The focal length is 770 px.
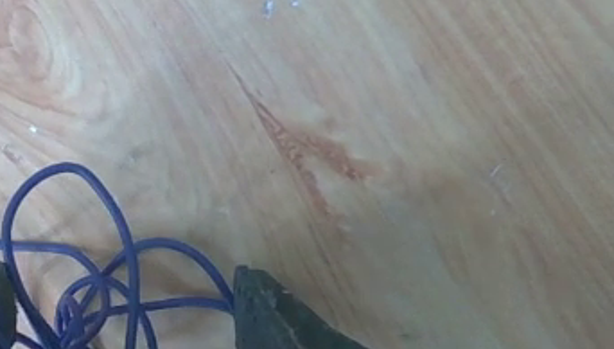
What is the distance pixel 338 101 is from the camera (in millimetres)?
137

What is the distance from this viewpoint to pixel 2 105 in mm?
160

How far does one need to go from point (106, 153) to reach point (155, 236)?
20 mm

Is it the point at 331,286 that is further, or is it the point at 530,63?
the point at 331,286

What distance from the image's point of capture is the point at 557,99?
12.7 cm

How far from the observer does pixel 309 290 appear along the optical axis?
0.487 ft

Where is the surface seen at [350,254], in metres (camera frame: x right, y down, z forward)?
(0.007, 0.015, 0.144)

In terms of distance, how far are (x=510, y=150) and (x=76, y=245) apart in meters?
0.09

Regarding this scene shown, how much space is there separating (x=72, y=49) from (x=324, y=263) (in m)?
0.07

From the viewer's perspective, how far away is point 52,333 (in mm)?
167

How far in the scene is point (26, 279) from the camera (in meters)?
0.17

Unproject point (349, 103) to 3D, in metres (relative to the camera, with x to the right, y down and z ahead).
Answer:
(0.007, -0.012, 0.137)

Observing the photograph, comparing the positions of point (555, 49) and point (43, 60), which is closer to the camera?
point (555, 49)

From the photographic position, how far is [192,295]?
6.16 inches

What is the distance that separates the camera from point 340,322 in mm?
148

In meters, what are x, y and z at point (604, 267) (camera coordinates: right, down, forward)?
(0.046, 0.015, 0.131)

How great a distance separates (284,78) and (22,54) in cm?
5.8

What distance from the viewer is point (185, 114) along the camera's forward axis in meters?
0.15

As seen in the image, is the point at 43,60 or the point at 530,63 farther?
the point at 43,60

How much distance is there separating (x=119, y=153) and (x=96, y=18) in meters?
0.03

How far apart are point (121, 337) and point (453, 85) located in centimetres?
8.7
